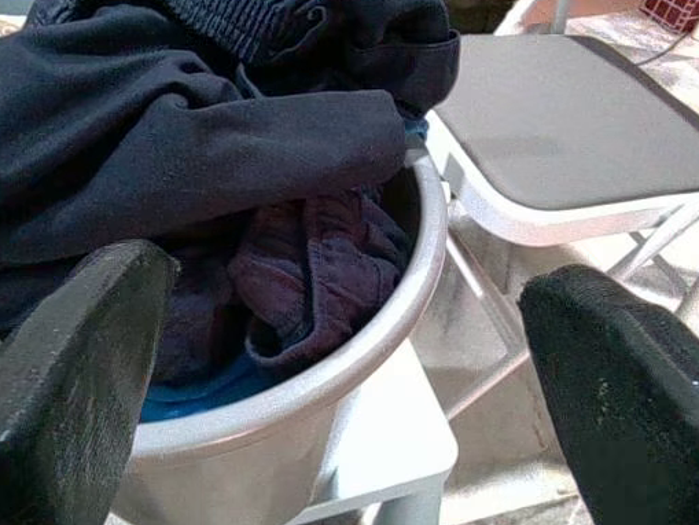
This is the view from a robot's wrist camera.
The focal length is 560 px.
How far does the camera sit from the small white stool seen at [398, 441]? [centimetres] Answer in JSON.
Answer:
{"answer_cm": 55.1}
Estimate the distance between the camera and pixel [474, 421]. [centimetres] Answer in JSON.
Answer:
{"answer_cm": 86.7}
At what distance from the camera does pixel [206, 125] appear? [centimetres] Answer in JSON.
Answer:
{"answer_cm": 20.7}
In this image, is pixel [599, 430] over 20 centimetres away from the camera? Answer in JSON.
Answer:
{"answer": false}
I want to know how far pixel [368, 521] is from the camera. [centimetres] Answer in JSON.
Answer:
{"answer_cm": 76.3}
